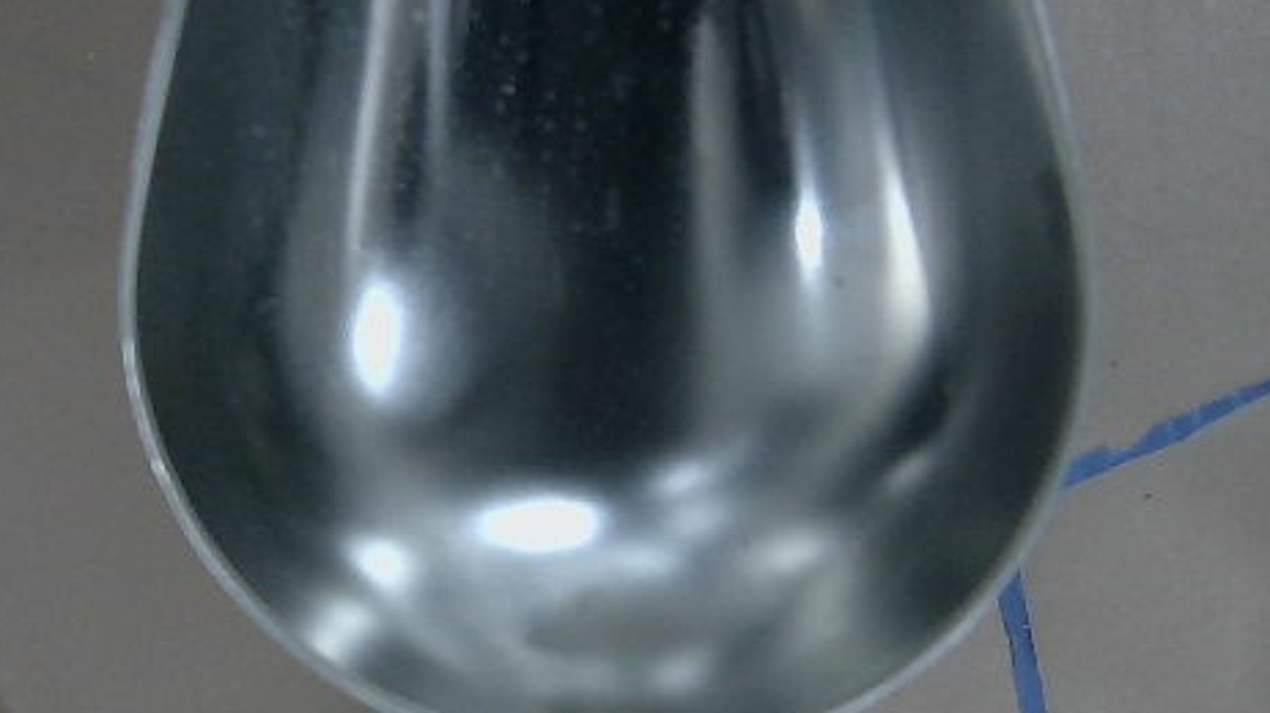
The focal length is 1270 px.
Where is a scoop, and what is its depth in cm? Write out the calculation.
Position in the image: (607, 286)
Endpoints: (168, 490), (1049, 490)
Span in pixels = 1049 - 168 = 881 px
Physical span: about 10.3 cm
Distance = focal length * physical span / span in pixels = 1270 * 10.3 / 881 = 14.8 cm
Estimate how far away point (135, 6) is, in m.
0.334
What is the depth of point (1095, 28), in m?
0.388
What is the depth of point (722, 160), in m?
0.148
